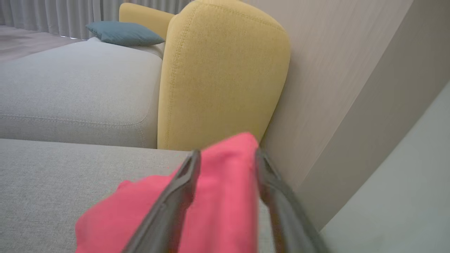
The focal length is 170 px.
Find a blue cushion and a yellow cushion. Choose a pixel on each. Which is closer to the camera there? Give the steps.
Blue cushion: pixel (122, 33), depth ≈ 126.1 cm
Yellow cushion: pixel (227, 53), depth ≈ 36.7 cm
Compare the depths: 36.7 < 126.1
Closer: yellow cushion
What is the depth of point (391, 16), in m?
0.256
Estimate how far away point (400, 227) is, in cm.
40.6
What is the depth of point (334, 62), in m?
0.350
